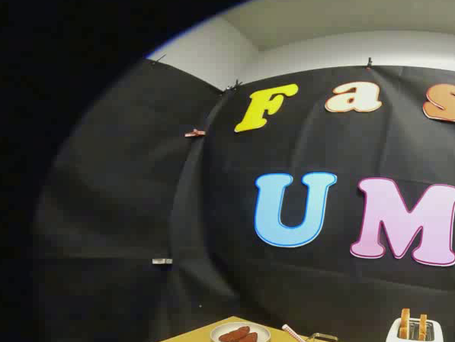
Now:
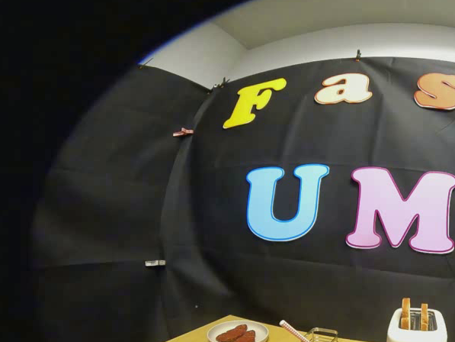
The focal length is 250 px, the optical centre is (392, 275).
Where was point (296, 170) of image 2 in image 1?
[305, 178]
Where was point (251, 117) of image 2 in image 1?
[262, 122]
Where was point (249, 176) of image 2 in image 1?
[258, 181]
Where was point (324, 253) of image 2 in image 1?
[328, 260]
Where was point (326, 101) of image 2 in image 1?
[336, 110]
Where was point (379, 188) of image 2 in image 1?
[385, 199]
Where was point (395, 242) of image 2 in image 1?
[399, 253]
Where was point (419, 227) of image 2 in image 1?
[423, 239]
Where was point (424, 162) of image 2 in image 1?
[430, 174]
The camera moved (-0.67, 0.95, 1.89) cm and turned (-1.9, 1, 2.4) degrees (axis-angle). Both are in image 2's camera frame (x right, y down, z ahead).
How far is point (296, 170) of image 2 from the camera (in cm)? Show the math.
Match in image 1: (305, 178)
Lens distortion: too large to triangulate
Estimated depth ≈ 77.5 cm
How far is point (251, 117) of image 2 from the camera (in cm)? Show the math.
Match in image 1: (262, 122)
Lens distortion: too large to triangulate
Estimated depth ≈ 75.6 cm
